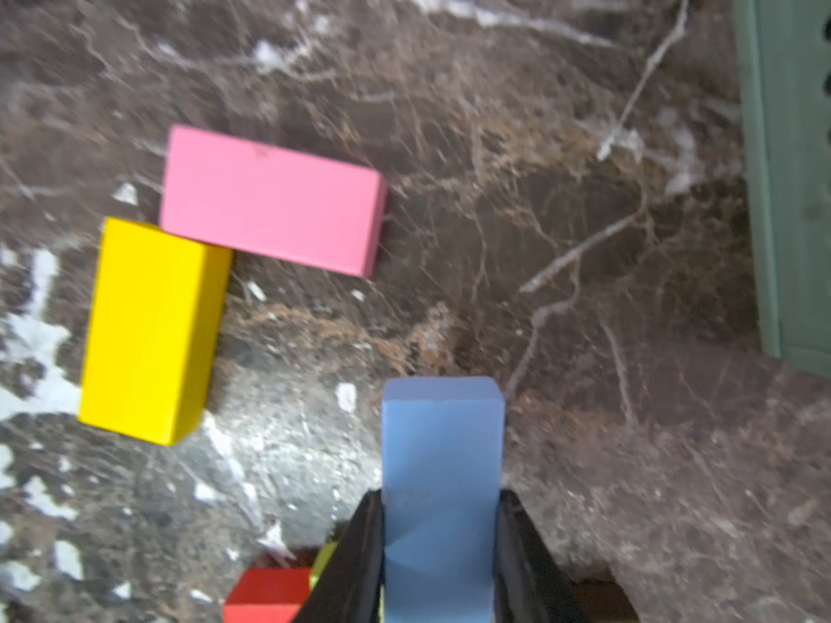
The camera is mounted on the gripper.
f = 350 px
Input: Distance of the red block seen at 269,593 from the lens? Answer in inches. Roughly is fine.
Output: 5
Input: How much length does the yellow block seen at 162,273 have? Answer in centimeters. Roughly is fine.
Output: 6
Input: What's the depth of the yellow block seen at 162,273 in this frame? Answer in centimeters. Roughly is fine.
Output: 10
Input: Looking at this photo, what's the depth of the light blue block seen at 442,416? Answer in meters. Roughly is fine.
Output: 0.08
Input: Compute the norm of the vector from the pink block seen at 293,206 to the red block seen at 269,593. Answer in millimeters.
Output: 119
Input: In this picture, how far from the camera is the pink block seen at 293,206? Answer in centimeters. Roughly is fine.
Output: 10
